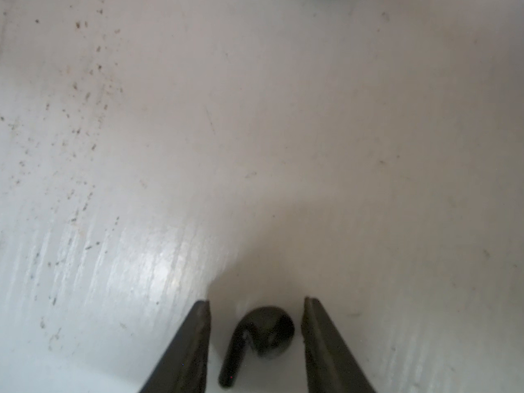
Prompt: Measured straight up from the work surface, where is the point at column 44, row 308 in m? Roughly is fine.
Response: 0.00m

